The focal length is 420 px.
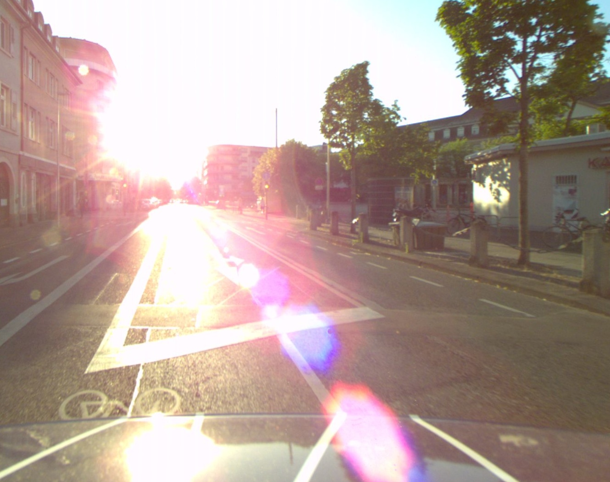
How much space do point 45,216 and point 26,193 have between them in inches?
139

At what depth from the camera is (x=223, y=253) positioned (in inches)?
465

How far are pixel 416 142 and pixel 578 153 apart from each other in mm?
9913

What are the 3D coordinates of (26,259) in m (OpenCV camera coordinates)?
(-8.04, 0.60, 10.60)

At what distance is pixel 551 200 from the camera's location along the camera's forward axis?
833 inches

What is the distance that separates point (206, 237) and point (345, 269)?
7583 mm

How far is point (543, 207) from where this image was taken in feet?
70.5

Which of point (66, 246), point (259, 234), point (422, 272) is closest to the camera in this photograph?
point (422, 272)

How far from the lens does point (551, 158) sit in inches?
827

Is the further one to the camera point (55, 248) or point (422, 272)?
point (55, 248)

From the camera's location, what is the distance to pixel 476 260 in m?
10.4

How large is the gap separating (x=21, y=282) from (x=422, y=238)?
1099 cm

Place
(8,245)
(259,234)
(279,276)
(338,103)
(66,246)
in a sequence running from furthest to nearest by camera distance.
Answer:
(259,234) → (338,103) → (66,246) → (8,245) → (279,276)

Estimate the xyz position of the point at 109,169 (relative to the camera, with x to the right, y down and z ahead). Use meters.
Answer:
(-23.82, -8.59, 46.03)

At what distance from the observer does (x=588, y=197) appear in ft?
65.5

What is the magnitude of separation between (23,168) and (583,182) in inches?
1000

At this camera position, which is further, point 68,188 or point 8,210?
point 68,188

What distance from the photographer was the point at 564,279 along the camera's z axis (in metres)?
9.76

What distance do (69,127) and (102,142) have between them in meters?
18.8

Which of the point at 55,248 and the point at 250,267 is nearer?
the point at 250,267

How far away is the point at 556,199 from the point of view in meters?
21.0

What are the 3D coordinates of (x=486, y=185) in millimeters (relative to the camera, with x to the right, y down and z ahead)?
(9224, -3172, 25669)

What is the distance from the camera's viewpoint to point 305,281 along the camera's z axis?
8.68 metres
